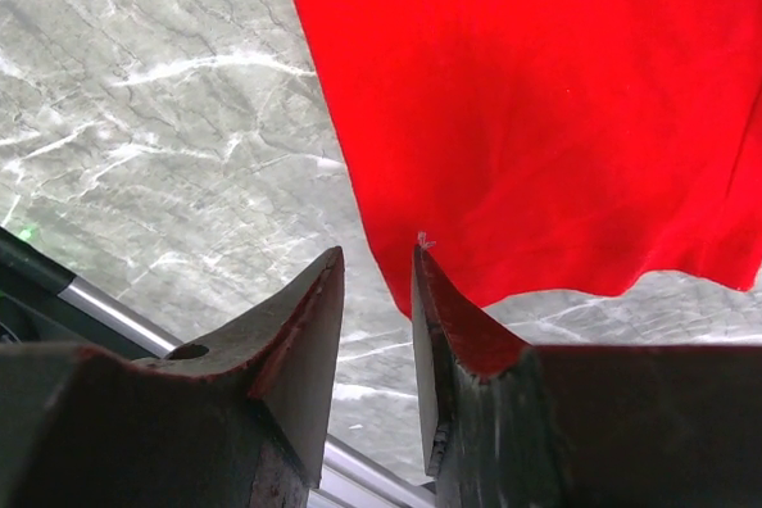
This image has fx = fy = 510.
1. Looking down the gripper's axis, how far ahead of the tips is the red cloth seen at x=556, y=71?
34mm.
2. The red cloth, left or right of the fingertips, and how much?
Right by 50mm.
